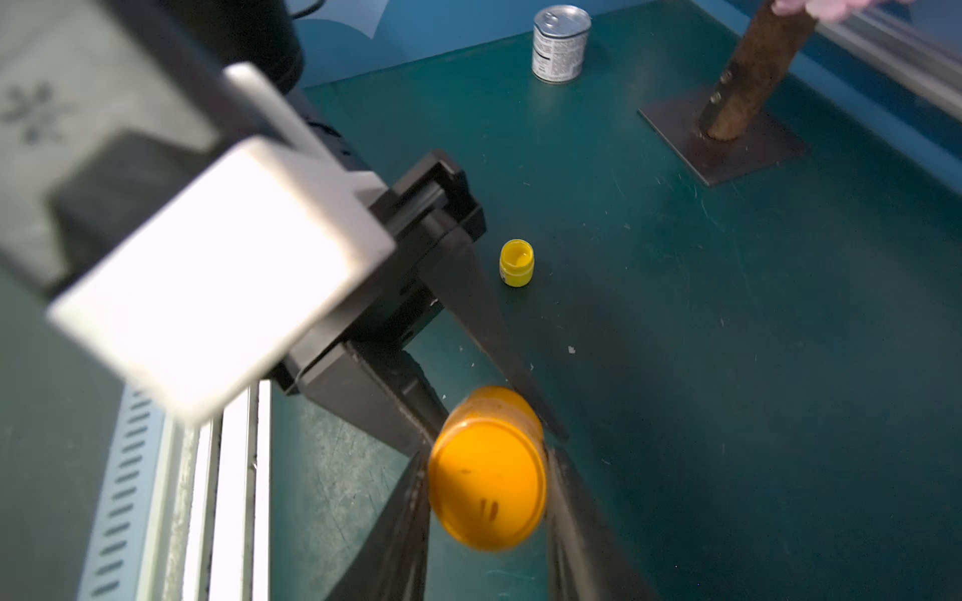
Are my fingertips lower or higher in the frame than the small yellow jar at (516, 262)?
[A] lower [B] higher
A
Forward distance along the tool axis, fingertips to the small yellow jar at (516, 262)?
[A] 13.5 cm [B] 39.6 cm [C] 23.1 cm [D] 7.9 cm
C
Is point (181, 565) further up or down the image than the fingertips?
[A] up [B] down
B
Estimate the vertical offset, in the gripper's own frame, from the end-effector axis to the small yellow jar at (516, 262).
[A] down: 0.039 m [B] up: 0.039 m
A
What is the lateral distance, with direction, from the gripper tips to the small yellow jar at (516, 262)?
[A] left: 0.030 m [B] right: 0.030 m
B
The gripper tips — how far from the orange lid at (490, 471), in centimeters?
1.2 cm
